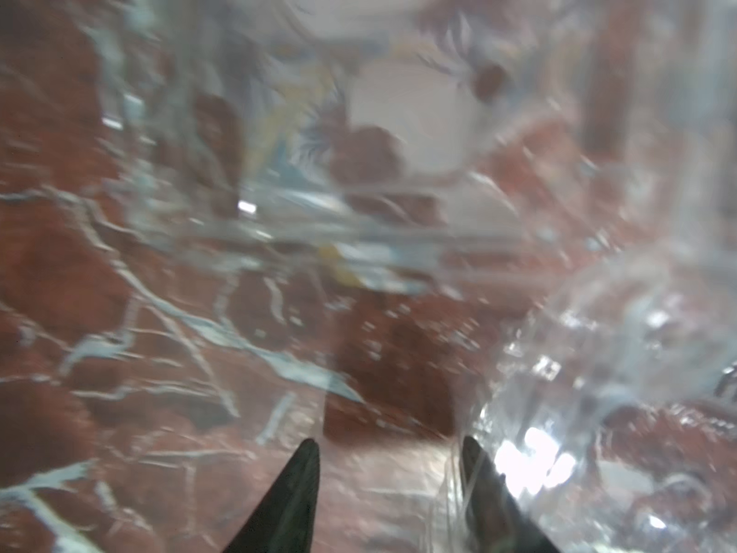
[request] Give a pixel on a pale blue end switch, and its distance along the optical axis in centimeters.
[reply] I can't find the pale blue end switch in this picture.
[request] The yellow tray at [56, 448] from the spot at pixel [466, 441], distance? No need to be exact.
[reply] I can't find the yellow tray in this picture.
[request] red-brown marble desk visible? True or false?
[reply] True.
